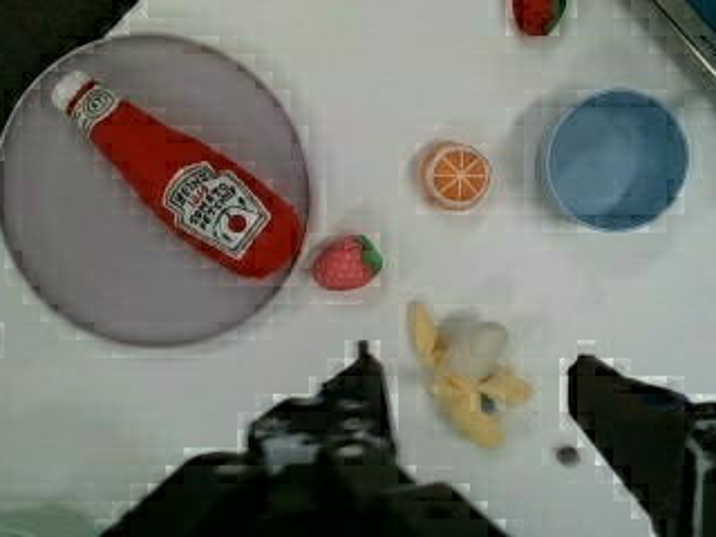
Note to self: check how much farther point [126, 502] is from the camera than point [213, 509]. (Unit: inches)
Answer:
19.3 inches
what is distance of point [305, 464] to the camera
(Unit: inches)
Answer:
4.2 inches
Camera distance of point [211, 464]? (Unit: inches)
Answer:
4.0 inches
